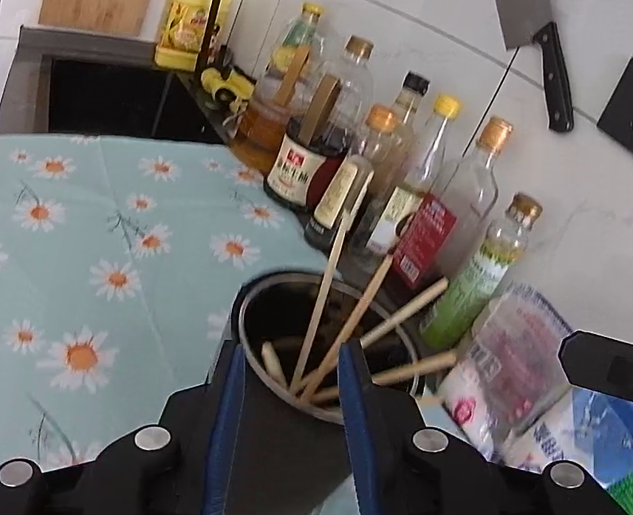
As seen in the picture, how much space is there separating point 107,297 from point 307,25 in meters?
0.565

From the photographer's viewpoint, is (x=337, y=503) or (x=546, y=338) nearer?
(x=337, y=503)

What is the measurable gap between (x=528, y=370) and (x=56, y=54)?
103.8 cm

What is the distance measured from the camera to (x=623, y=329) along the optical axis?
0.385 meters

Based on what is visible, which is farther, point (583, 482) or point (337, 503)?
point (337, 503)

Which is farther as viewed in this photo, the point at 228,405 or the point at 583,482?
the point at 228,405

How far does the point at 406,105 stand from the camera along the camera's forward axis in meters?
0.546

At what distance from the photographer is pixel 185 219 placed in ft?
1.760

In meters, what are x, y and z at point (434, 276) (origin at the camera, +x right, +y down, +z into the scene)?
(0.143, 0.024, 0.540)

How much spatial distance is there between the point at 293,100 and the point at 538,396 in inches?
20.44

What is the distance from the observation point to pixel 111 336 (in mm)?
358

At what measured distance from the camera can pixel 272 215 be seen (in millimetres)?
618

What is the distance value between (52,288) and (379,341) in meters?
0.297

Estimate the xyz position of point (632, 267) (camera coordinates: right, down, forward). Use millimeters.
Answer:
(316, 13, 376)

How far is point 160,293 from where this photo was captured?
423 mm

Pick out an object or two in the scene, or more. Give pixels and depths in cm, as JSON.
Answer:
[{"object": "daisy-print tabletop", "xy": [71, 264], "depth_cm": 40.0}, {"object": "dark cylindrical metal holder", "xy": [285, 456], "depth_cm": 20.3}]

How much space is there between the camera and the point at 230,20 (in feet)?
3.371

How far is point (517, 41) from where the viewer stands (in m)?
0.456
